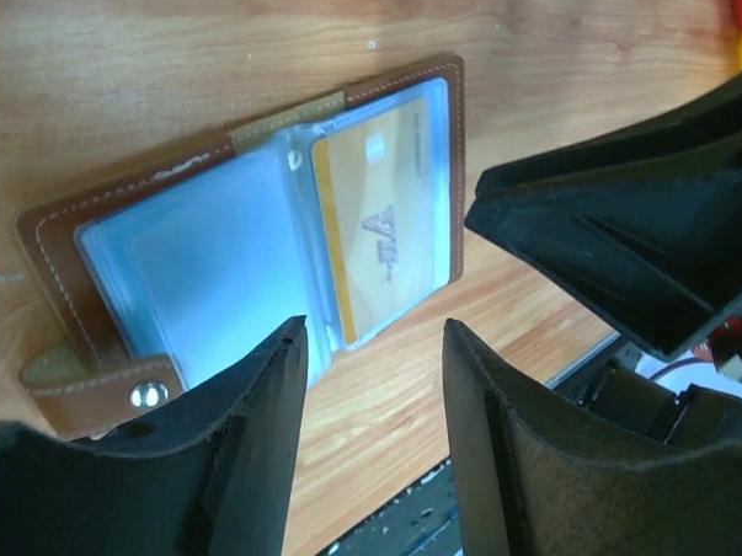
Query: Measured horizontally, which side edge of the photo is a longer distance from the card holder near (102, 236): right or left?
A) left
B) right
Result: B) right
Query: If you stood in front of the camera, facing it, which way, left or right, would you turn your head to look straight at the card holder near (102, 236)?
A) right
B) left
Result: A) right
